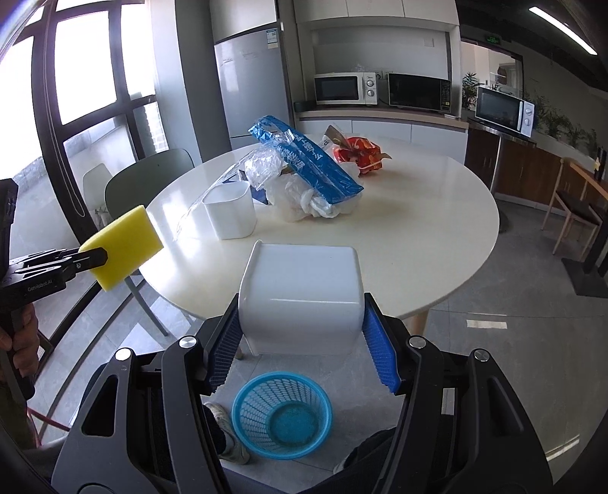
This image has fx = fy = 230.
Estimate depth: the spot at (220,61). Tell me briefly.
1227 mm from the camera.
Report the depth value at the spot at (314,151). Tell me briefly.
307 mm or so.
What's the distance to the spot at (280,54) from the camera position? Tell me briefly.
1138 mm from the camera.
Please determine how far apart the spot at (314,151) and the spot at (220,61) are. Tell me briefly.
I get 1587 mm.
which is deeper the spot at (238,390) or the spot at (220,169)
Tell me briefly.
The spot at (238,390).
